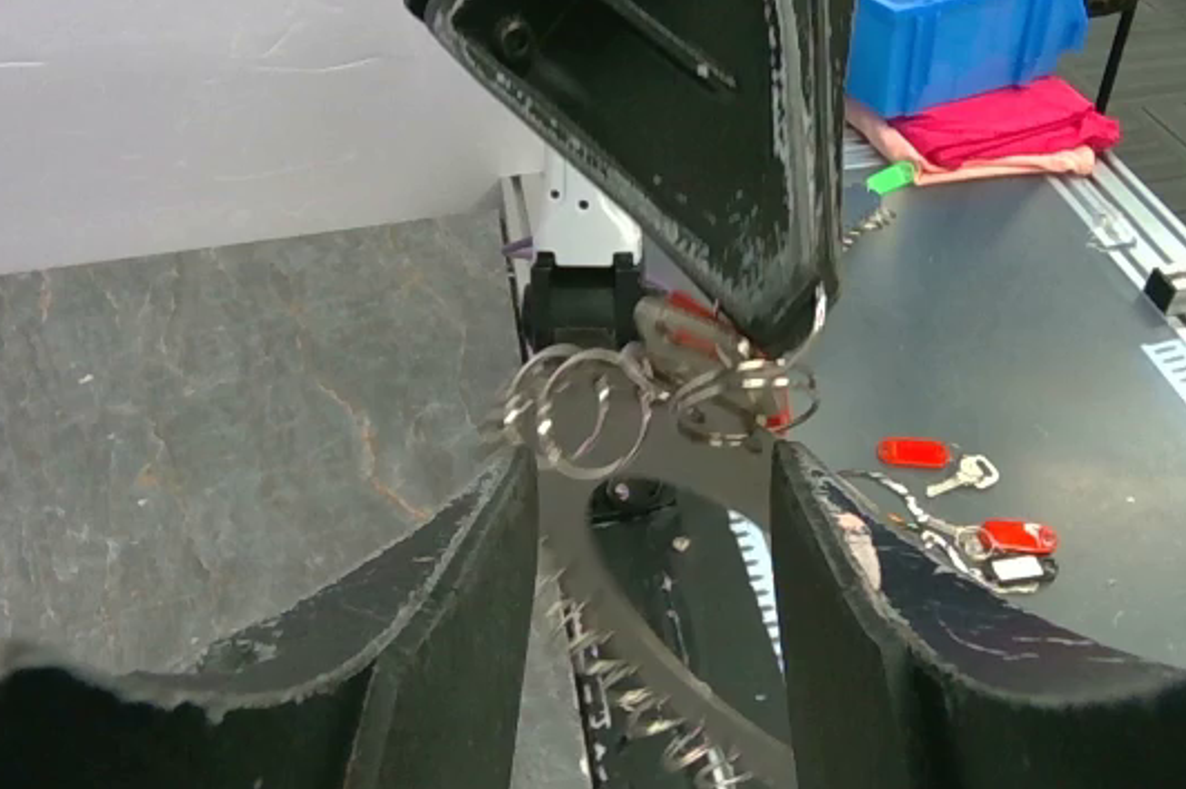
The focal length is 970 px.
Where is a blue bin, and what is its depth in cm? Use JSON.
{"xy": [957, 34], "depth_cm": 89.2}
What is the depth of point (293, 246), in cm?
84.1
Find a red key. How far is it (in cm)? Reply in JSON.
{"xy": [899, 451], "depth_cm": 66.5}
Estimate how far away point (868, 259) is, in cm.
82.3
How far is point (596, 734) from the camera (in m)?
0.53
